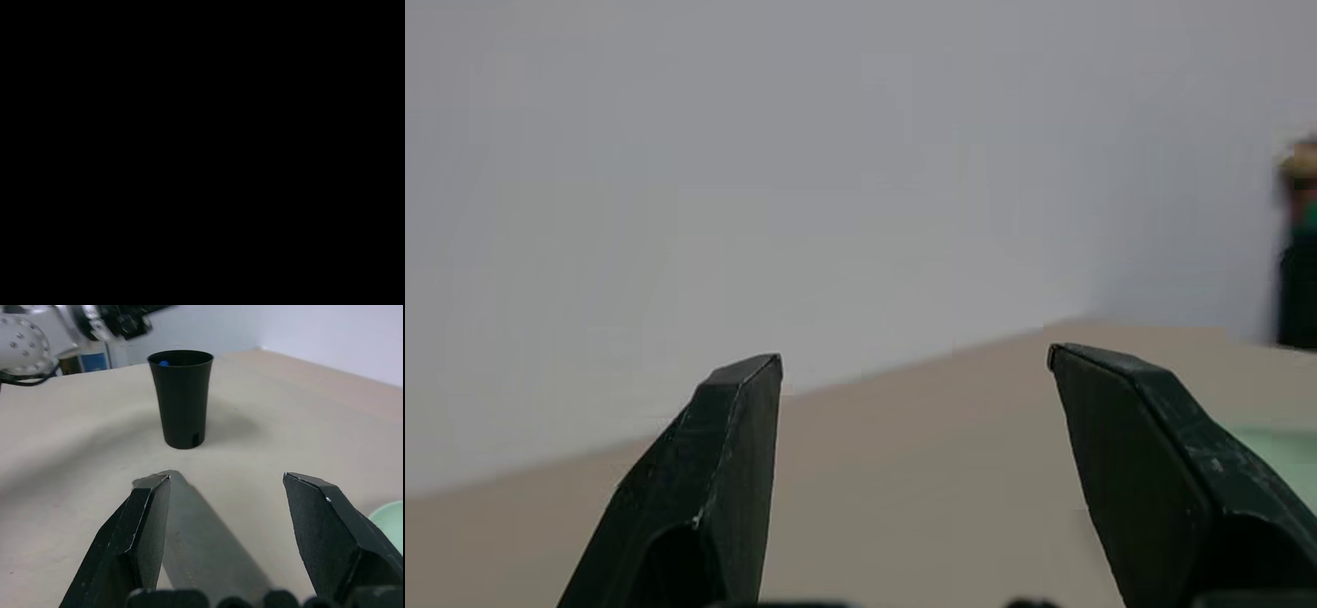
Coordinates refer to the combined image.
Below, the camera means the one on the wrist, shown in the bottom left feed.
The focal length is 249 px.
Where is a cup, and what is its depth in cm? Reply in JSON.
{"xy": [181, 399], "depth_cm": 29.2}
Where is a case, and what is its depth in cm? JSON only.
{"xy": [208, 551], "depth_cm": 20.3}
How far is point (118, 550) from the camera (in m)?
0.061
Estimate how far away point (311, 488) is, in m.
0.079
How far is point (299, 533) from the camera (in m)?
0.088
